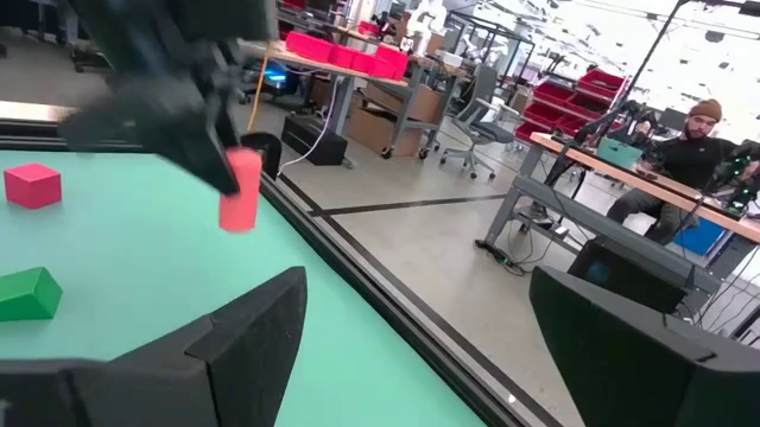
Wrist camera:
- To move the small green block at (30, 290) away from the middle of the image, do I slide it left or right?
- Left
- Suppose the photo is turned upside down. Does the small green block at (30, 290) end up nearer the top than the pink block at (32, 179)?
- Yes
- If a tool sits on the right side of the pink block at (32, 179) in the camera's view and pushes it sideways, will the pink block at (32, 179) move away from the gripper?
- Yes
